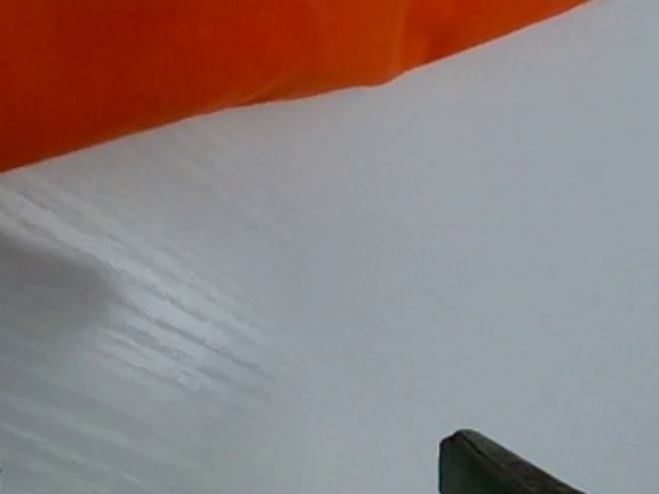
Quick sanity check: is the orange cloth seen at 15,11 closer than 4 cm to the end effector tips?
Nope.
